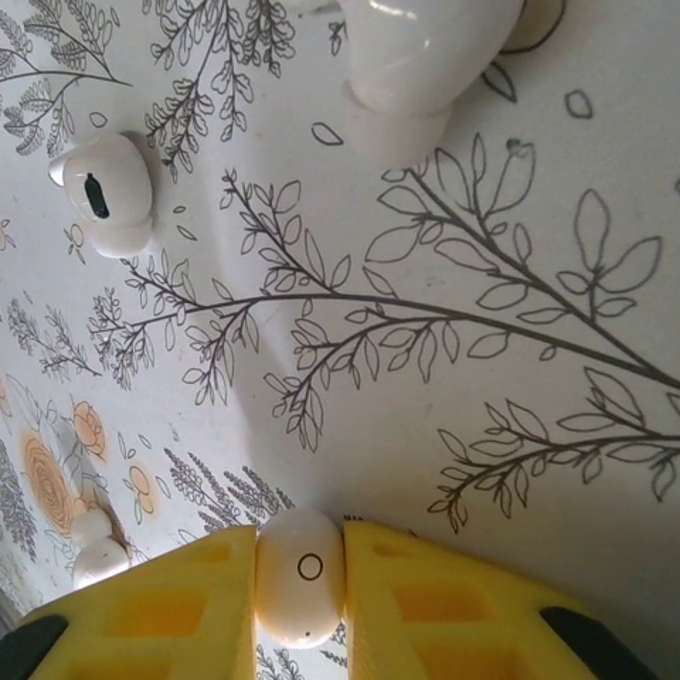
What does the small glossy whitish plastic earbud seen at (102,176) measure across? Use a full sentence.
Answer:
The estimated width of the small glossy whitish plastic earbud seen at (102,176) is 0.6 inches.
what length is the small glossy whitish plastic earbud seen at (102,176)
Use a full sentence.
Answer:
In the real world, the longest dimension of the small glossy whitish plastic earbud seen at (102,176) is about 0.9 inches.
Estimate the distance between the camera and the small glossy whitish plastic earbud seen at (102,176). Use a full sentence.
Answer:
From the lens, the small glossy whitish plastic earbud seen at (102,176) is about 3.7 inches away.
